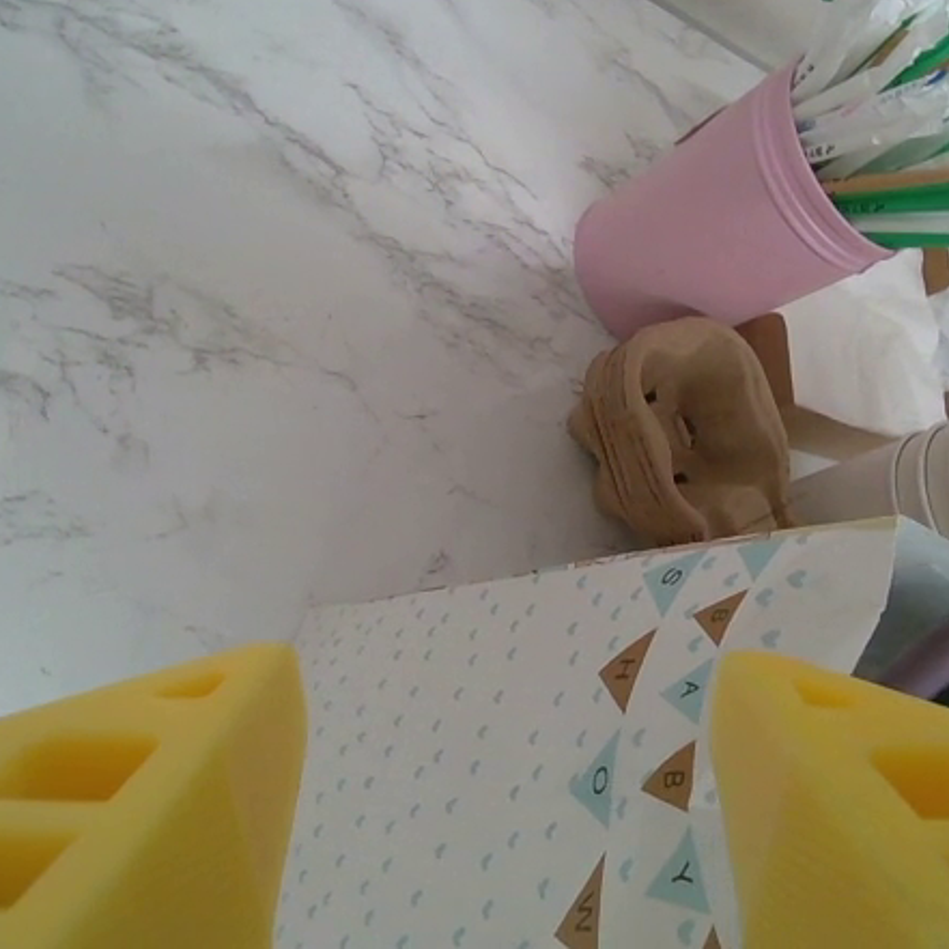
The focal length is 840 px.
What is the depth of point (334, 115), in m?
0.428
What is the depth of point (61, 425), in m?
0.320
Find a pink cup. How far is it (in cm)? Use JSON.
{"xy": [728, 229], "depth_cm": 41.2}
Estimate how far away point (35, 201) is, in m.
0.335
